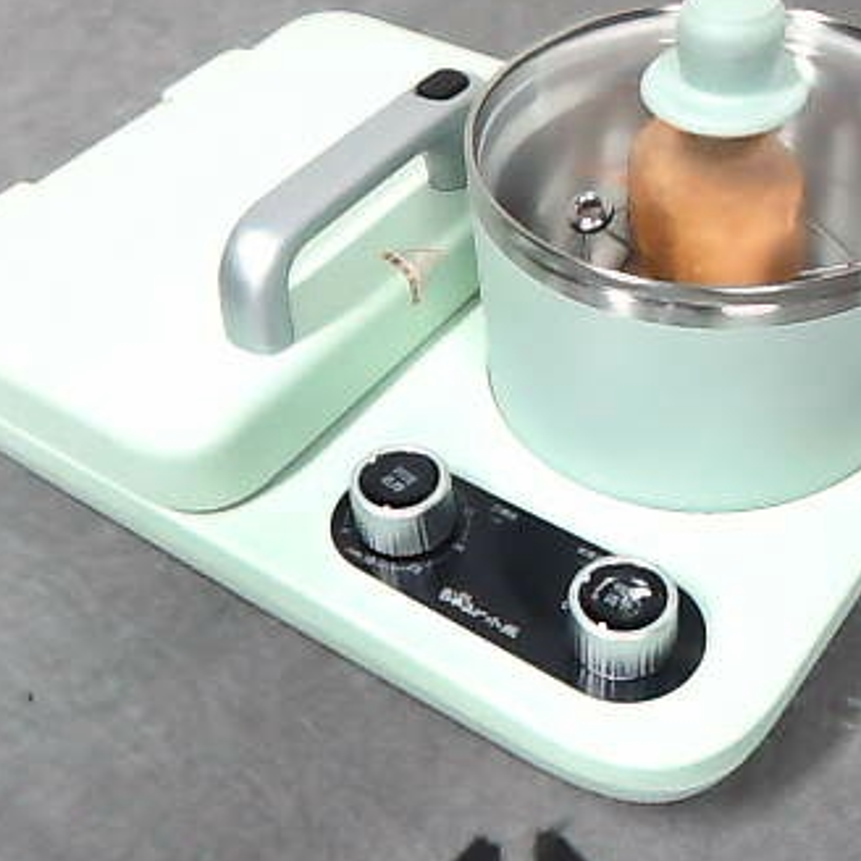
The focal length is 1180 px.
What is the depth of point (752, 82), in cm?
33.7
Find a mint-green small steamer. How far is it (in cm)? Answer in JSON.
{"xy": [675, 397], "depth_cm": 35.2}
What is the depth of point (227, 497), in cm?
39.4
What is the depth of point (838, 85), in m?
0.392
